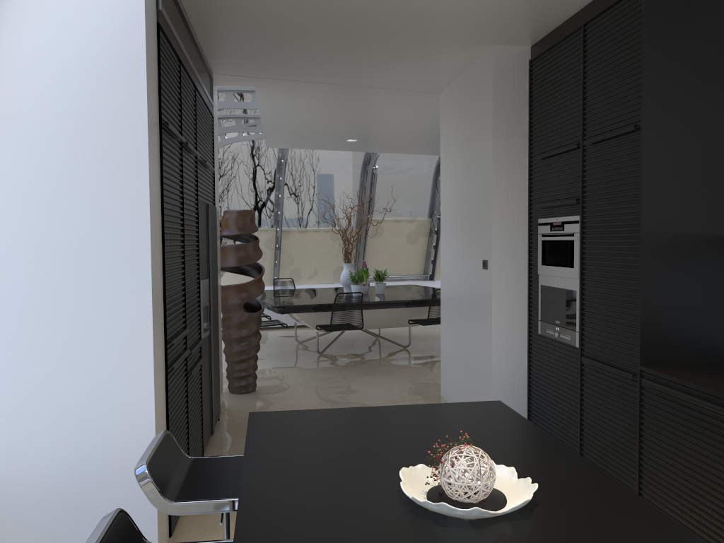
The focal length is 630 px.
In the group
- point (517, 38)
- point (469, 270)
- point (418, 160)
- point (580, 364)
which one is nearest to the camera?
point (580, 364)

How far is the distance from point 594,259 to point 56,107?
9.59 ft

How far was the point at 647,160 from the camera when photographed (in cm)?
317

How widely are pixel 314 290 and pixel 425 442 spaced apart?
24.8 feet

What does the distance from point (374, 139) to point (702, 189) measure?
579cm

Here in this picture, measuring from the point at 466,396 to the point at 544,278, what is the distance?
4.66 feet

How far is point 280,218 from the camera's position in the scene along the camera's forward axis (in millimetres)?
10683

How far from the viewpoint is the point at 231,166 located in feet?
33.9

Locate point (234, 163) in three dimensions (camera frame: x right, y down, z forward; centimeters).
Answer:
(-210, -178, 1033)

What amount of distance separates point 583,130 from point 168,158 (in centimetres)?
241

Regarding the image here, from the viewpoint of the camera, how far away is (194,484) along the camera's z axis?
1988mm

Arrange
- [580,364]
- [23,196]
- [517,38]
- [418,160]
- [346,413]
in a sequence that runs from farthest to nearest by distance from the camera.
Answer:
[418,160] → [517,38] → [580,364] → [23,196] → [346,413]

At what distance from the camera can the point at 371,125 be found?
298 inches

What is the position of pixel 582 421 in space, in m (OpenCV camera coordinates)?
(1.35, 0.92, 3.85)

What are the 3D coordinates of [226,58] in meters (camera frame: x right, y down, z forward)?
(-1.03, -1.62, 4.75)

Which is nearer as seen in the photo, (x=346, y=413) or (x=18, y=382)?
(x=346, y=413)

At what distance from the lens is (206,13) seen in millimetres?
3811

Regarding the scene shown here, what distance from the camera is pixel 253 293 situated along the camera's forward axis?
6.15 metres

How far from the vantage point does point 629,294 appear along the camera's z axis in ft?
10.9

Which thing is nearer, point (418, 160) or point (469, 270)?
point (469, 270)

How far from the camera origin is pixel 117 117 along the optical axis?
8.94ft

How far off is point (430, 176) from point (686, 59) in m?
8.55

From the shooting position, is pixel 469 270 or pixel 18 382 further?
pixel 469 270
